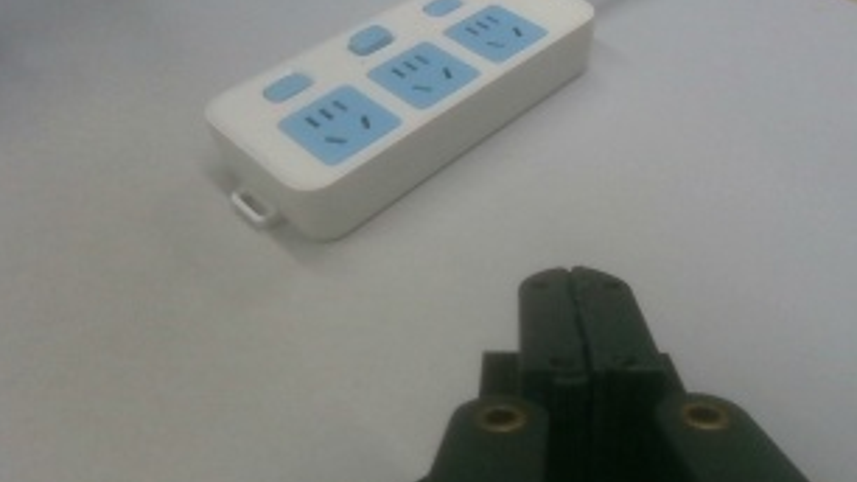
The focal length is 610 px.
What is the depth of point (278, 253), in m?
0.22
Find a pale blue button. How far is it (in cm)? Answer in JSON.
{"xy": [373, 37], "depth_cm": 25.2}
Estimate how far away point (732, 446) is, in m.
0.07
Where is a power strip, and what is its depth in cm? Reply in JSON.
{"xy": [340, 127], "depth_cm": 22.1}
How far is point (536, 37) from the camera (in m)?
0.26
